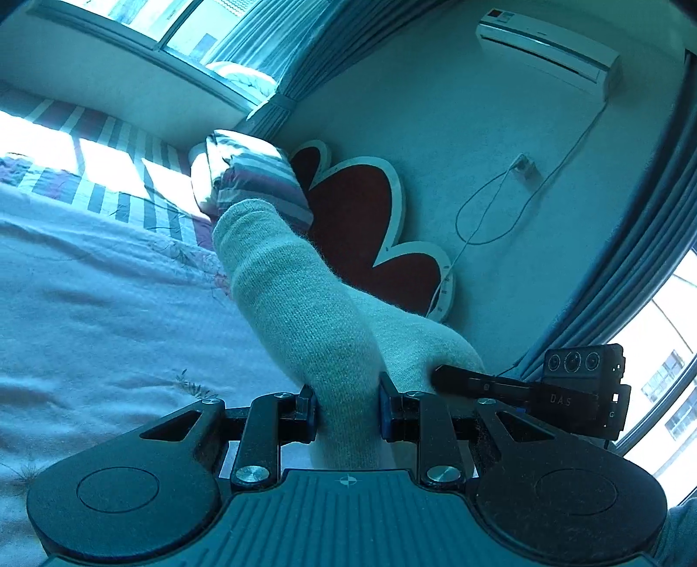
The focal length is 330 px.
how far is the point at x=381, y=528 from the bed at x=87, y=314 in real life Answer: 32.2 centimeters
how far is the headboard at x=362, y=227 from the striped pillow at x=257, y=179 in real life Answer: 54.1 centimeters
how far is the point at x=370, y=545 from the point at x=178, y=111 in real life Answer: 194.9 centimeters
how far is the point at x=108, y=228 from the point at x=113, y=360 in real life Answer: 20.6 centimeters
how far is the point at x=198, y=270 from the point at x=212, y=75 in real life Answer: 161.8 centimeters
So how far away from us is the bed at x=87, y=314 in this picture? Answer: 24.1 centimeters
